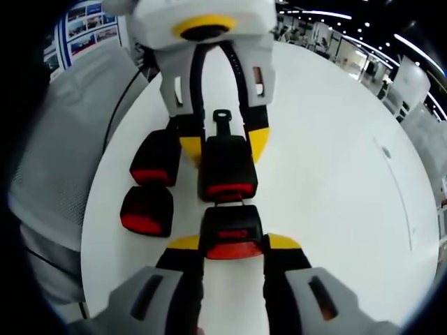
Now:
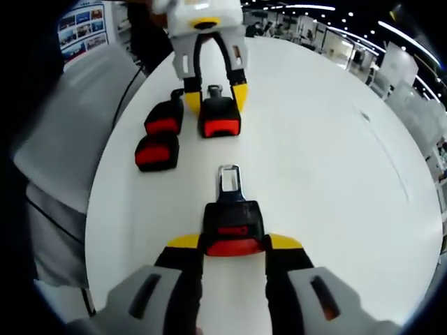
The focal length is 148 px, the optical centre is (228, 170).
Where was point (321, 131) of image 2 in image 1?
[345, 185]
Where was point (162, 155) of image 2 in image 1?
[152, 227]
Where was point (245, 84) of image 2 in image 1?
[266, 128]
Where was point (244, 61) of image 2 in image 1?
[268, 91]
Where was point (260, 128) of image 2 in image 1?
[278, 185]
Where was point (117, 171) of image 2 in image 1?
[106, 219]
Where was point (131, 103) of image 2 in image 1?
[126, 120]
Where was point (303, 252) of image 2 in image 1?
on the gripper
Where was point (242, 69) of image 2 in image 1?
[263, 105]
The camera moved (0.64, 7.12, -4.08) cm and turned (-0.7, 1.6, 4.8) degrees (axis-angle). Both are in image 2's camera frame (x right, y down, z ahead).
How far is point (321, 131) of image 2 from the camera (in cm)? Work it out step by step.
Same point in image 1: (345, 185)
Lens distortion: too large to triangulate
Depth by eye ~ 20.6 cm
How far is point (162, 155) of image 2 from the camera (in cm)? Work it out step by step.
Same point in image 1: (152, 227)
Lens distortion: too large to triangulate
Depth by eye ~ 15.1 cm
